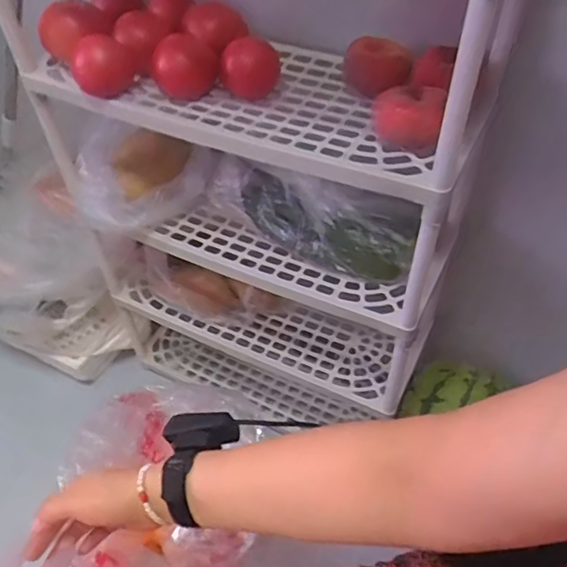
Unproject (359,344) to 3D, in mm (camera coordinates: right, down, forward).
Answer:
(121, 98, 892)

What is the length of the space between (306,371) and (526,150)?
1.473 feet

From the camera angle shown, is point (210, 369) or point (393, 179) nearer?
point (393, 179)

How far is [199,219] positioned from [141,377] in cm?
50.3

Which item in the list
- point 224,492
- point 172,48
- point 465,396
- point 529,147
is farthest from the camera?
point 465,396

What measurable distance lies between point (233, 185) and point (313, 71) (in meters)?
0.191

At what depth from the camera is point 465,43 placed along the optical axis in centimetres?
49.7

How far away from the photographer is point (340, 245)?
2.307 ft

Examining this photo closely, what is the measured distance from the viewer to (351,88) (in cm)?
63.5

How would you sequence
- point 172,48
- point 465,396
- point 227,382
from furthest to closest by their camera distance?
point 227,382 > point 465,396 > point 172,48

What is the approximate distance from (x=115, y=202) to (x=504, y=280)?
0.699m

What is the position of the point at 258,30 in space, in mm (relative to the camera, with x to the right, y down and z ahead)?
(-35, -354, 781)

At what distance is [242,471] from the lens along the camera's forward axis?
46.9cm

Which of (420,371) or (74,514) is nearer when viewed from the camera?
(74,514)

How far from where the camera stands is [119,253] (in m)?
0.964

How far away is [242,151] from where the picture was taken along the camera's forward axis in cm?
58.4

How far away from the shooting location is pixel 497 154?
2.514 ft

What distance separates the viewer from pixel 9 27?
629 millimetres

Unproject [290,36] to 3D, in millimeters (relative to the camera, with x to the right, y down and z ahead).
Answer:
(9, -335, 756)

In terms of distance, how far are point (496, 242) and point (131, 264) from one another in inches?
24.82

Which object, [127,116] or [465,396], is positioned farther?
[465,396]

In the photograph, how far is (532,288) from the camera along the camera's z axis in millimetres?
1042

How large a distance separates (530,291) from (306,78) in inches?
25.05
